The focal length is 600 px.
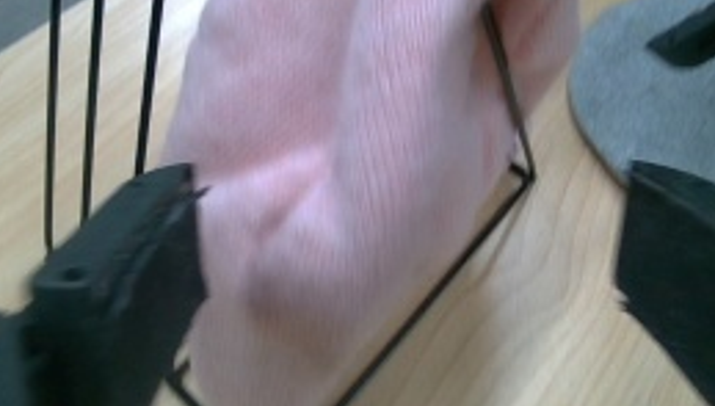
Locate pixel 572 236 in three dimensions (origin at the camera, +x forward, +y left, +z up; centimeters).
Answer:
(29.0, -10.3, -1.5)

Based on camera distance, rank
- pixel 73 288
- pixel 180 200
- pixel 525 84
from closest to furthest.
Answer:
pixel 73 288 → pixel 180 200 → pixel 525 84

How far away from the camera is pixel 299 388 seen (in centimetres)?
14.8

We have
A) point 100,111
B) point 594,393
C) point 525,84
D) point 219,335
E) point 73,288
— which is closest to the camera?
point 73,288

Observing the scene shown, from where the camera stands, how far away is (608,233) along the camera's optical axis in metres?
0.291

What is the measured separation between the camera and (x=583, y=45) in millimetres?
359

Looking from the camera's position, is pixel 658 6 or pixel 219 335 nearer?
pixel 219 335

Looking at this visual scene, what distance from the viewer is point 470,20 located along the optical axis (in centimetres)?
10.4

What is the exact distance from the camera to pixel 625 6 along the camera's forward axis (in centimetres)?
38.3

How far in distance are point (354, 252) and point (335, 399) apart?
0.156 metres

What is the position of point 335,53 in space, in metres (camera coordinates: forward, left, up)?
(0.116, 0.004, 0.029)

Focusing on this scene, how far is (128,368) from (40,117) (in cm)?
32.8

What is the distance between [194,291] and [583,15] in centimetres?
36.4

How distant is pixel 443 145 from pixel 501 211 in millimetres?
198

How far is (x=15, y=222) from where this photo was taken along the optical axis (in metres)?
0.305

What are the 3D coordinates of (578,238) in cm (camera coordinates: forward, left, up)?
(28.9, -10.5, -1.7)

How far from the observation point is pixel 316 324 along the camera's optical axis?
12.2cm

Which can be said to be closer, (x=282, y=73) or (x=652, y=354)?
(x=282, y=73)

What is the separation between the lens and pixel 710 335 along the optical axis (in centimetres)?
7.8

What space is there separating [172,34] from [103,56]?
4.6 centimetres

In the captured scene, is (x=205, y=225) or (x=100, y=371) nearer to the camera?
(x=100, y=371)

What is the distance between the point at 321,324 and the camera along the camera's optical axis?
12.2cm

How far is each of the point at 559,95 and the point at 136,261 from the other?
31.3 cm
